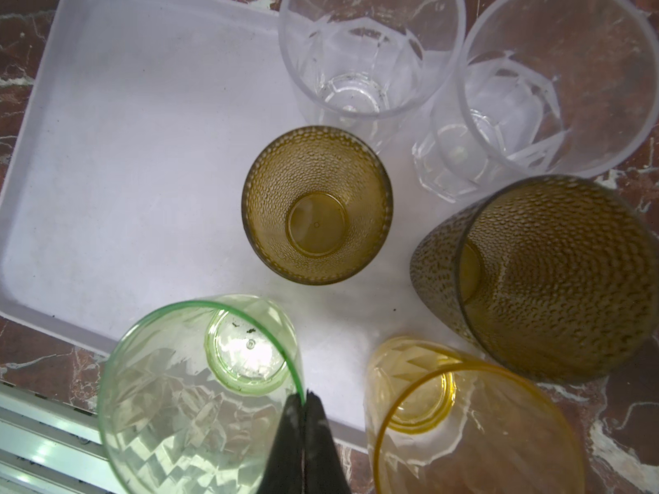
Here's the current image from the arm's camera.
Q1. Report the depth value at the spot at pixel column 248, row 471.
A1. 0.104 m

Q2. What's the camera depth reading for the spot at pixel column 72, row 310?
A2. 0.203 m

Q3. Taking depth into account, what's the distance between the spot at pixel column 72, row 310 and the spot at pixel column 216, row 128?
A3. 0.181 m

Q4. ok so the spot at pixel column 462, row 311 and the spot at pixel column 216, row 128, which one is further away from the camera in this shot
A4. the spot at pixel column 216, row 128

